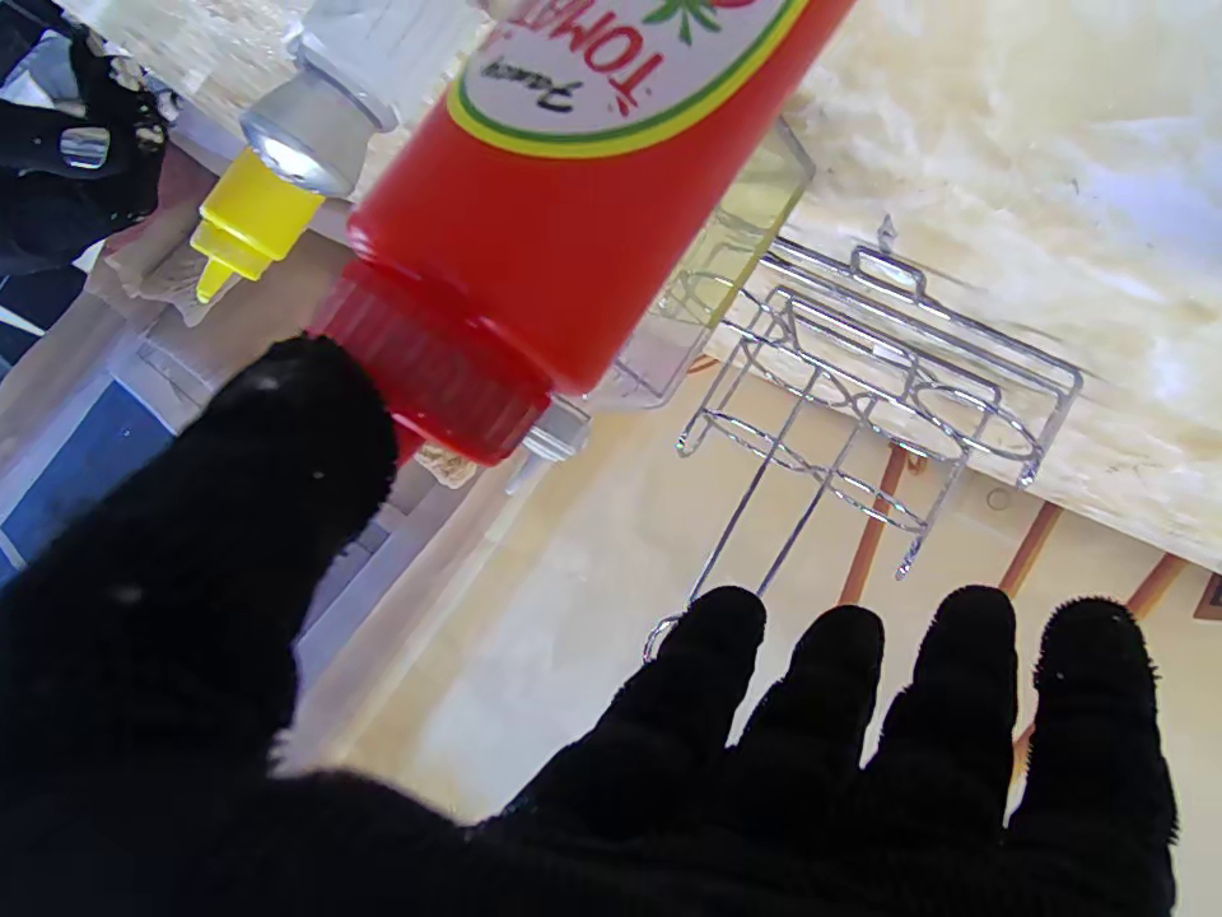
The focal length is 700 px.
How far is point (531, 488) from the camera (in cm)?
53.4
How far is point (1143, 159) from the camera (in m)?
0.16
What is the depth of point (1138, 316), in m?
0.21
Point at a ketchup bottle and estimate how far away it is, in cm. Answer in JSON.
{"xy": [530, 218], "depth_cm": 9.2}
